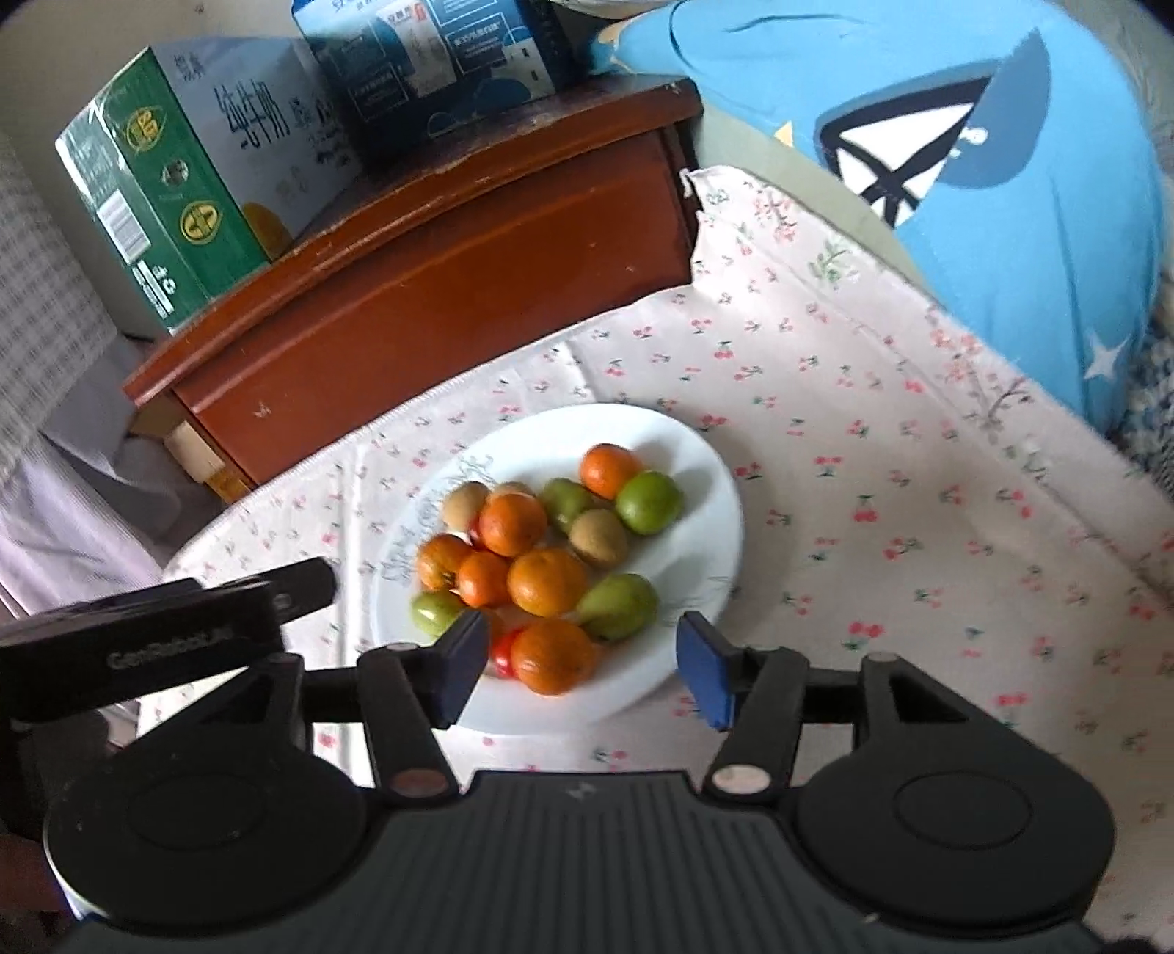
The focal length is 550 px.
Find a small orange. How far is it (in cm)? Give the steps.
Location: (609, 465)
Edges: (588, 488), (626, 449)
Apparent size = √((626 - 588)² + (488 - 449)²) = 54 px
Real size ≈ 2.8 cm
Distance = focal length × real size / apparent size = 550 × 2.8 / 54 = 28.5 cm
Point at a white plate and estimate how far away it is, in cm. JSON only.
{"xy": [690, 564], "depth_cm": 25.0}
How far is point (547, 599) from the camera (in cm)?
25.0
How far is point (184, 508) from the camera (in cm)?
55.8
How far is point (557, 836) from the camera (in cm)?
4.8
